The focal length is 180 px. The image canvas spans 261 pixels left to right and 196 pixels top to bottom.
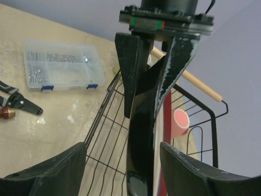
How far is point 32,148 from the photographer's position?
0.376m

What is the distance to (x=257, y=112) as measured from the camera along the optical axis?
1.706ft

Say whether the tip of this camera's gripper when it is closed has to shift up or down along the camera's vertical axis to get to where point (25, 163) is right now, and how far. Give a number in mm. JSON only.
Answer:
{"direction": "down", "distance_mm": 98}

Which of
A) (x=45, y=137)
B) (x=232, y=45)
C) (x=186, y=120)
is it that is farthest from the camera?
(x=232, y=45)

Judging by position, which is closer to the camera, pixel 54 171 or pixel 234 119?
pixel 54 171

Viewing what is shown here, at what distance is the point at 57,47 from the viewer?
48.4cm

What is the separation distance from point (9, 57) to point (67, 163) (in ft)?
1.510

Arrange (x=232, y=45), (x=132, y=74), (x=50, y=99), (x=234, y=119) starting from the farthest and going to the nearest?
(x=232, y=45) > (x=234, y=119) > (x=50, y=99) > (x=132, y=74)

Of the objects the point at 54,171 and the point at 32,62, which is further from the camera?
the point at 32,62

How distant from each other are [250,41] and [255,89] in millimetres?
158

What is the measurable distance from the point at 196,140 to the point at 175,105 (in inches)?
5.96

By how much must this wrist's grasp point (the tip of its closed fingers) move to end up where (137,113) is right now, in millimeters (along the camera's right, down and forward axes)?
(13, -24, 14)

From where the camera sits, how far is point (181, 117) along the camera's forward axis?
47.8cm

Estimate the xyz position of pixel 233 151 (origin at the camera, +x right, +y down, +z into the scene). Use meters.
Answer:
(0.322, 0.168, 0.557)

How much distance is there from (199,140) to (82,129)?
43.6 cm

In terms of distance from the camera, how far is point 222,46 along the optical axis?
25.75 inches

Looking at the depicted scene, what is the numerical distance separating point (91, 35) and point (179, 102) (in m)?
0.421

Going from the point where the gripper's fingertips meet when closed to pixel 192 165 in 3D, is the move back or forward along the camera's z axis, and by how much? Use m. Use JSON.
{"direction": "back", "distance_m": 0.059}

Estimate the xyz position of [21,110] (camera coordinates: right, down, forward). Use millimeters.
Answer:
(-252, 30, 396)

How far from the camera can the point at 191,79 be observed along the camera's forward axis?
1.519 ft

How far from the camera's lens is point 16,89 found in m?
0.402

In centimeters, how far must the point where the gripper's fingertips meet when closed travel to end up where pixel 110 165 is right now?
33.6

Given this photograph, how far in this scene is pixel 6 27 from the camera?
1.533ft

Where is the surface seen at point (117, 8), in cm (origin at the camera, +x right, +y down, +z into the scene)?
(-4.2, -29.2, 57.7)

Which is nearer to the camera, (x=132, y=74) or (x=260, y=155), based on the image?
(x=132, y=74)

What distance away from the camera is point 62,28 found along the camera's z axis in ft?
1.871

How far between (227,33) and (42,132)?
0.684 m
